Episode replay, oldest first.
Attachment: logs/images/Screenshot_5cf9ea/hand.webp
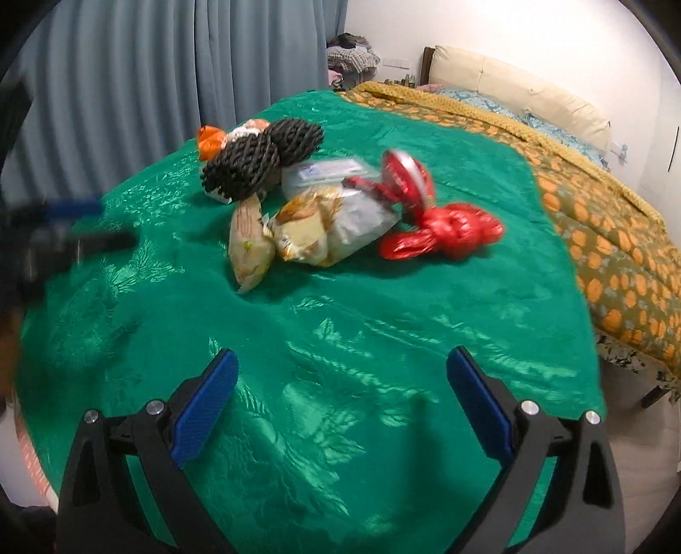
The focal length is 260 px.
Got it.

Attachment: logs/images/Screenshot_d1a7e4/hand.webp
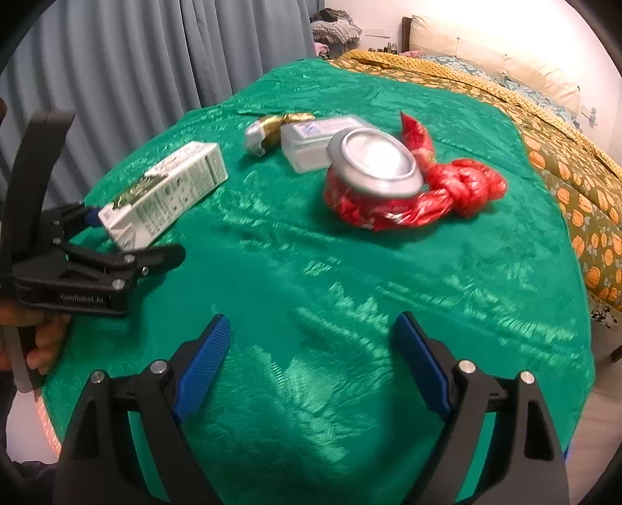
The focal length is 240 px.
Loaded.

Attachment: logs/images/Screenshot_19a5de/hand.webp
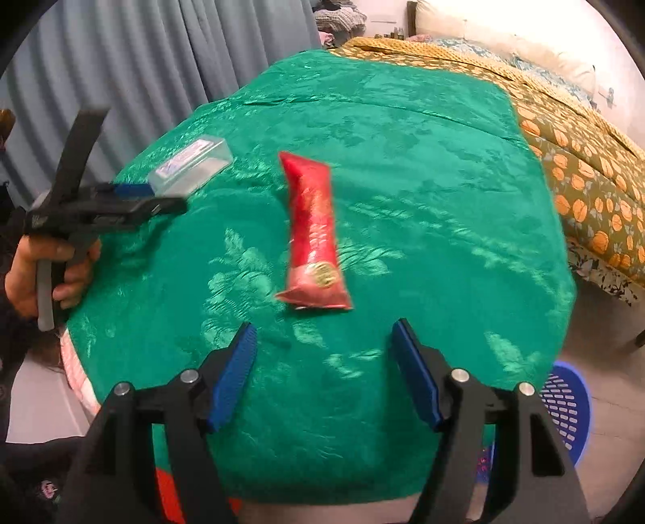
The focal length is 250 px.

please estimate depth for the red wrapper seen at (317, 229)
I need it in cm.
roughly 14.0 cm

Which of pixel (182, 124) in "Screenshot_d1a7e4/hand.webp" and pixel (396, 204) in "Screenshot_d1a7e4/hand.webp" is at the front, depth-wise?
pixel (396, 204) in "Screenshot_d1a7e4/hand.webp"

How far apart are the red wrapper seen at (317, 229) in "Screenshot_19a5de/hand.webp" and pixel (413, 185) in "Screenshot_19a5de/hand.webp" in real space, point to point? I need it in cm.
roughly 10.6 cm

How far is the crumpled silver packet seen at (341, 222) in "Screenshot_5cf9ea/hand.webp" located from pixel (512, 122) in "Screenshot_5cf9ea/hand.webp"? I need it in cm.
roughly 124.5 cm

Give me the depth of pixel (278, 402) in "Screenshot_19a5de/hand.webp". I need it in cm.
roughly 10.9 cm

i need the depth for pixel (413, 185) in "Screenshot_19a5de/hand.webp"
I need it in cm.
roughly 19.1 cm

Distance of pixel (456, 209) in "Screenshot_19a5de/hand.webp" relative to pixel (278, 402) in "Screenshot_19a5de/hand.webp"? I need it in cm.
roughly 17.9 cm

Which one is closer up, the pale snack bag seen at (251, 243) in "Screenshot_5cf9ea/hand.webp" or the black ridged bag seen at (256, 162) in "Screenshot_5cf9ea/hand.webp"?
the pale snack bag

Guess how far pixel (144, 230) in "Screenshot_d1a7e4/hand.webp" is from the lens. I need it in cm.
roughly 15.3 cm

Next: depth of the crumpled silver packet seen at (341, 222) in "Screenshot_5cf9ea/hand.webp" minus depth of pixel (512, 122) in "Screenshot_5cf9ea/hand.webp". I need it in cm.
roughly -67.7 cm

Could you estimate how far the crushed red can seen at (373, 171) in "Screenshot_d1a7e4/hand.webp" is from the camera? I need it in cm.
roughly 13.0 cm

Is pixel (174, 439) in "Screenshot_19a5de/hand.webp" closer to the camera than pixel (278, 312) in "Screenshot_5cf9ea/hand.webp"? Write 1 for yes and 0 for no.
1

